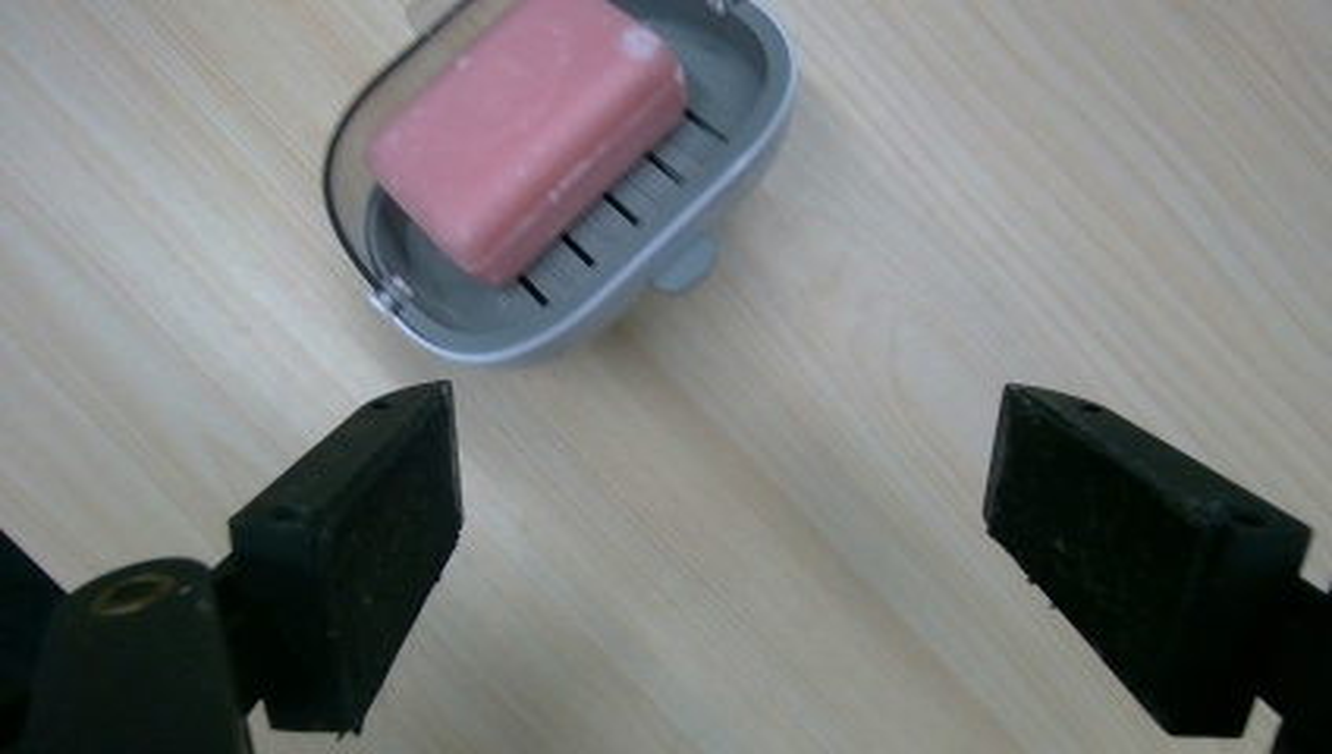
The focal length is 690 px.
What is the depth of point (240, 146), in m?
0.222
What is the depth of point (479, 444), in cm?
22.7
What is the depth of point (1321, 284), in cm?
24.7
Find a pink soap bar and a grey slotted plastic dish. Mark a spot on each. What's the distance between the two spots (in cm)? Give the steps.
Pink soap bar: at (526, 130), depth ≈ 17.5 cm
Grey slotted plastic dish: at (739, 142), depth ≈ 19.1 cm
Offset in the image plane ≈ 5.7 cm
Depth offset = 19.1 - 17.5 = 1.6 cm
Straight-line distance = sqrt(offset in the image plane^2 + depth offset^2) = sqrt(5.7^2 + 1.6^2) = 5.9 cm
